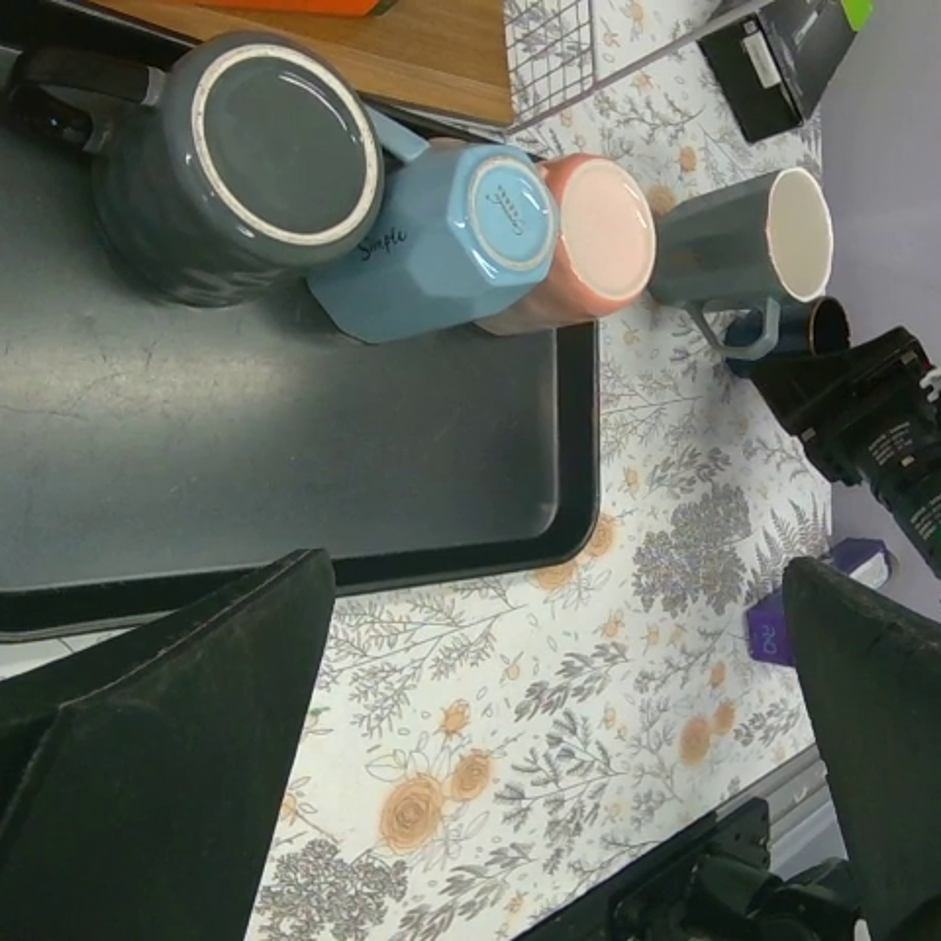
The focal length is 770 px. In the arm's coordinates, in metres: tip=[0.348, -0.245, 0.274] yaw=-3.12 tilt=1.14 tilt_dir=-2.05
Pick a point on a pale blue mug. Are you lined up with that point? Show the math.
Pale blue mug: at (457, 246)
Going straight down, the gripper lands at: (133, 535)
Error right in the picture ≈ 0.082 m
Error up in the picture ≈ 0.117 m
Picture right, in the arm's axes = (cos(yaw), sin(yaw)) = (cos(-3.12), sin(-3.12)) = (-1.000, -0.022)
Picture up, in the arm's axes = (-sin(yaw), cos(yaw)) = (0.022, -1.000)
Move = error right * picture right + error up * picture up = 0.082 * (-1.000, -0.022) + 0.117 * (0.022, -1.000) = (-0.079, -0.119) m
Target = tip + move = (0.348, -0.245) + (-0.079, -0.119) = (0.269, -0.364) m
Distance to move = sqrt((-0.079)^2 + (-0.119)^2) = 0.143 m
Lined up (within 0.02 m)? 0.143 >= 0.02, so no
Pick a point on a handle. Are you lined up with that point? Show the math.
Handle: at (40, 69)
Going straight down, the gripper lands at: (133, 535)
Error right in the picture ≈ -0.050 m
Error up in the picture ≈ 0.161 m
Picture right, in the arm's axes = (cos(yaw), sin(yaw)) = (cos(-3.12), sin(-3.12)) = (-1.000, -0.022)
Picture up, in the arm's axes = (-sin(yaw), cos(yaw)) = (0.022, -1.000)
Move = error right * picture right + error up * picture up = -0.050 * (-1.000, -0.022) + 0.161 * (0.022, -1.000) = (0.054, -0.160) m
Target = tip + move = (0.348, -0.245) + (0.054, -0.160) = (0.402, -0.405) m
Distance to move = sqrt(0.054^2 + (-0.160)^2) = 0.169 m
Lined up (within 0.02 m)? 0.169 >= 0.02, so no
